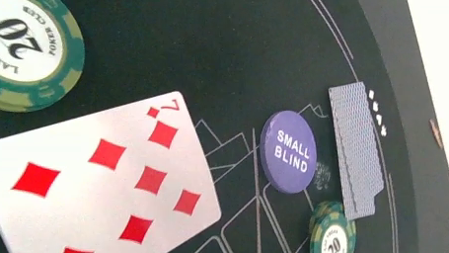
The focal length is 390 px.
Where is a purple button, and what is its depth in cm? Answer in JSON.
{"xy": [288, 144], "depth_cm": 21.7}
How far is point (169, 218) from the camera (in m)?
0.161
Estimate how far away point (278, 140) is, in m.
0.211
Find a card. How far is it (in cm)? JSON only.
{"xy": [93, 196], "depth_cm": 13.8}
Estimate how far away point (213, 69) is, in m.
0.185
